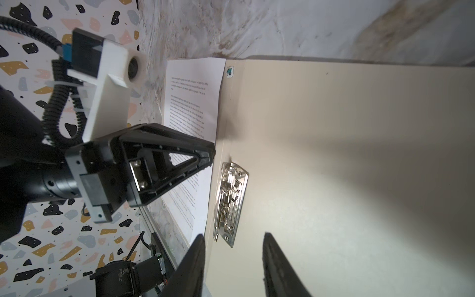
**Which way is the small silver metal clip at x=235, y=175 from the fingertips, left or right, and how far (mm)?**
right 3 mm

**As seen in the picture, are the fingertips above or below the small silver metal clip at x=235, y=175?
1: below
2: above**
1

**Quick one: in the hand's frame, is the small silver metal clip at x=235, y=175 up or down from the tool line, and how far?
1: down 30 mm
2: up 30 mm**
1

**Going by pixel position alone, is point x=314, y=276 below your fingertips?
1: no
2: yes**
2

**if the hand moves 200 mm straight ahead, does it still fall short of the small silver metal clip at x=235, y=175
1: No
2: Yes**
1

